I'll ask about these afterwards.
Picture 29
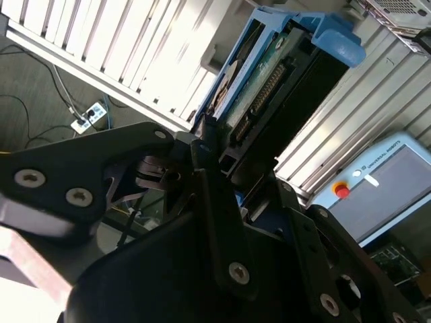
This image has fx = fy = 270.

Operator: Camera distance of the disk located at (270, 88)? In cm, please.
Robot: 11.2
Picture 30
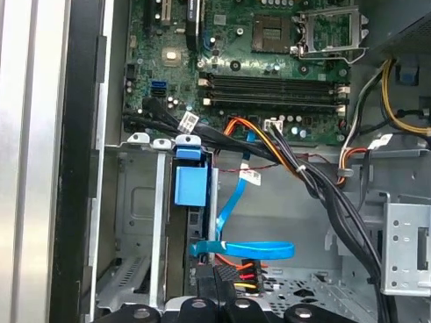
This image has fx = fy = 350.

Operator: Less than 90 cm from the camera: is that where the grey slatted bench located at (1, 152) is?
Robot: Yes.
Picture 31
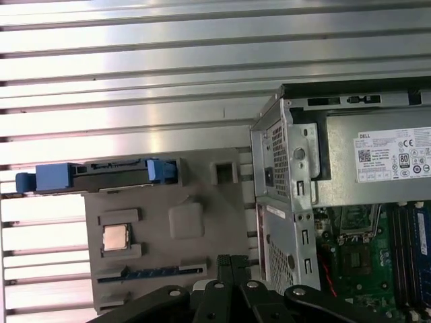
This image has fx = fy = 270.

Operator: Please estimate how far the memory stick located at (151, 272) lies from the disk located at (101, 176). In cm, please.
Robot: 18.6
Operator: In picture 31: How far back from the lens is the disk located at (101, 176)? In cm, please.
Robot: 22.1
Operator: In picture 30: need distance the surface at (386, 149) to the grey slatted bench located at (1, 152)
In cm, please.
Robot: 40.1
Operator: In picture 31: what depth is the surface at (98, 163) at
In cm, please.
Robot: 22.3
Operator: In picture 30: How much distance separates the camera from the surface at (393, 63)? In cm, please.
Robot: 37.6
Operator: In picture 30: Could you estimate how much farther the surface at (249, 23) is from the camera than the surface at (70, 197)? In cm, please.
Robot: 16.5
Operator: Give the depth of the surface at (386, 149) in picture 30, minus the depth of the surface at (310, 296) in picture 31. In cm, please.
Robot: 19.9
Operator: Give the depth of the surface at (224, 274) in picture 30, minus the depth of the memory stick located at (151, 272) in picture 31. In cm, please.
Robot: -18.9
